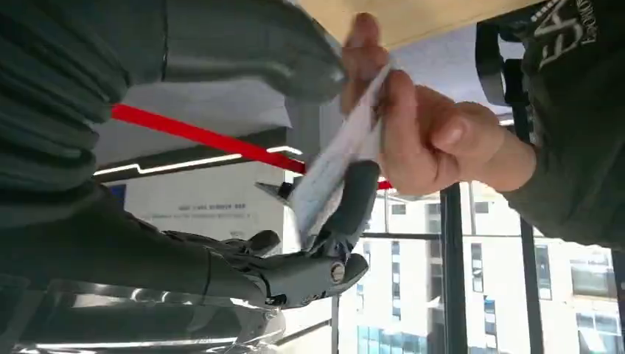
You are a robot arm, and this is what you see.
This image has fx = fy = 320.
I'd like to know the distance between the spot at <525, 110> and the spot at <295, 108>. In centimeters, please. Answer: 83.3 cm
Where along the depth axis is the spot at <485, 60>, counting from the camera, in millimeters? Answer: 818 mm
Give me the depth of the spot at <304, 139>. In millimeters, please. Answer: 1304 mm
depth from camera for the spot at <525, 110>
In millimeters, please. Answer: 1011 mm
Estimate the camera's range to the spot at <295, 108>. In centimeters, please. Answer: 136.1 cm
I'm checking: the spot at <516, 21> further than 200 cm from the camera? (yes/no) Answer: no
